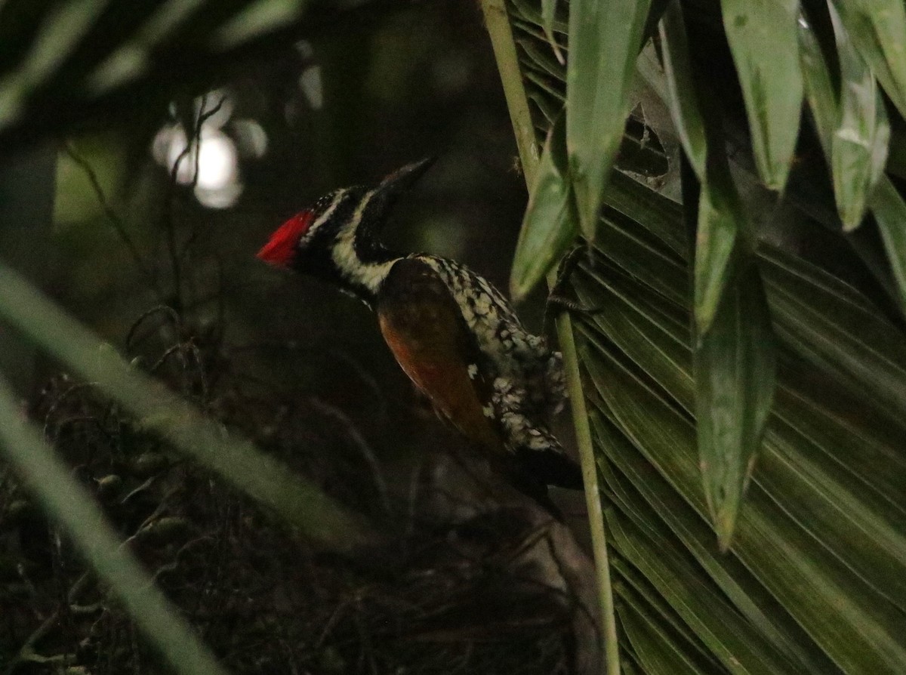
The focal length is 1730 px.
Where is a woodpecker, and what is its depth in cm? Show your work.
Pixel: (440, 331)
Edge pixels: (318, 200), (581, 483)
Size in pixels = √((581 - 318)² + (483 - 200)²) = 386 px
Physical size ≈ 16.5 cm
Depth = focal length · physical size / size in pixels = 1730 · 16.5 / 386 = 74.0 cm
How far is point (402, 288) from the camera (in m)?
0.746
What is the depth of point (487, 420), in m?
0.728
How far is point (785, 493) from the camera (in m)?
0.533
